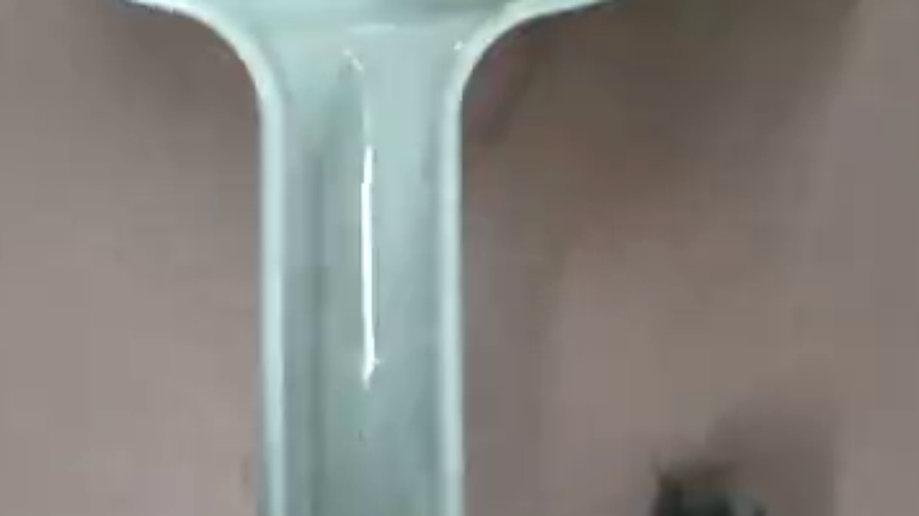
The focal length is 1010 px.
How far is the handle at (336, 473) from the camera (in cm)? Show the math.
True span ≈ 2.8 cm
Opposite edges: (267, 473), (460, 473)
Apparent span = 460 - 267 = 193 px
Distance = focal length · true span / apparent span = 1010 · 2.8 / 193 = 14.7 cm
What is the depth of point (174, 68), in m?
0.29
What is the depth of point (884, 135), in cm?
27.6
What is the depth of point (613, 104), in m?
0.28
